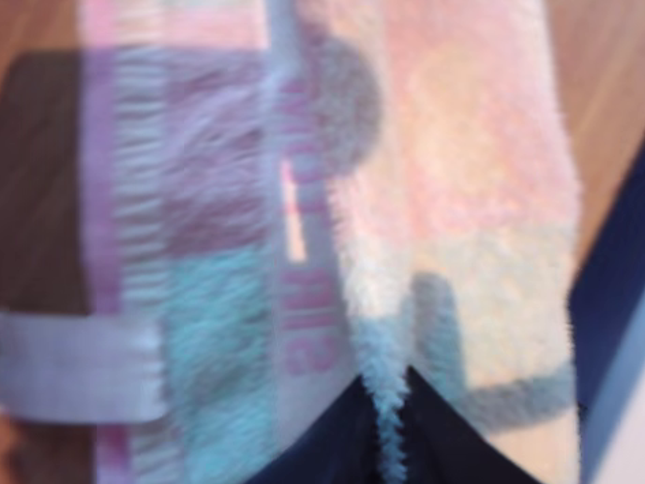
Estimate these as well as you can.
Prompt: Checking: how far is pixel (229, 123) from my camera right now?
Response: Roughly 0.19 m.

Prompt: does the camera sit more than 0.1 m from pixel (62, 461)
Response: Yep.

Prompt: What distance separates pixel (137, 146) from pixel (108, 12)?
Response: Roughly 0.04 m.

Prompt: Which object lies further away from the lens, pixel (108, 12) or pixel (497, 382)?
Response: Pixel (108, 12).

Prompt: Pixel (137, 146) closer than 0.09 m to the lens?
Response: Nope.

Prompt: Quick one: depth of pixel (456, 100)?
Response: Roughly 0.19 m.

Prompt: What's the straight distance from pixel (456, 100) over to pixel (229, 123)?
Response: Roughly 0.07 m.

